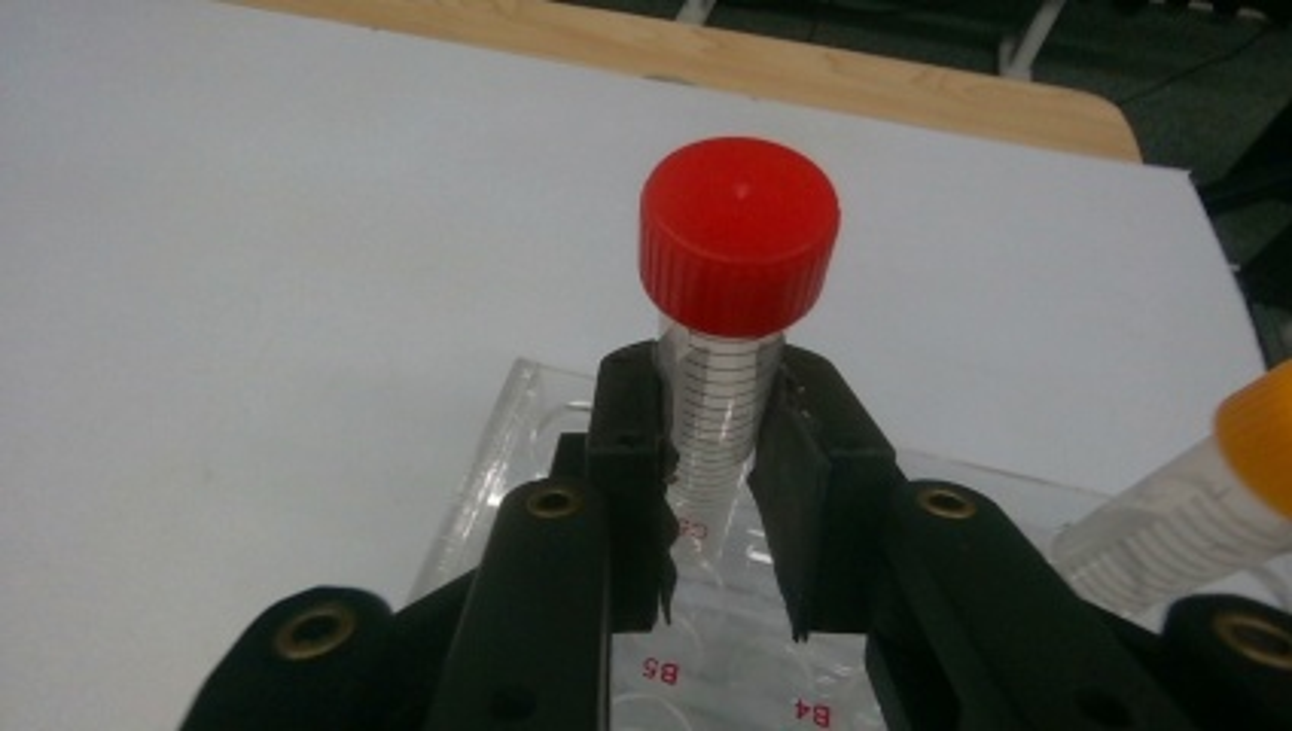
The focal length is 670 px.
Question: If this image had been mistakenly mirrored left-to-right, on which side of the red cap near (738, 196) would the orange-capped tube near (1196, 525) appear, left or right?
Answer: Left

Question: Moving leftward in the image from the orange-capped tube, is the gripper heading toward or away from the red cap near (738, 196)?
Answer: Toward

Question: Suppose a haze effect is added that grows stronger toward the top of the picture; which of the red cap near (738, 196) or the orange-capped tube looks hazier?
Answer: The red cap

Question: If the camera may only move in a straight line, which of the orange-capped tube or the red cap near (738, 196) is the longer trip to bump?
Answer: The orange-capped tube

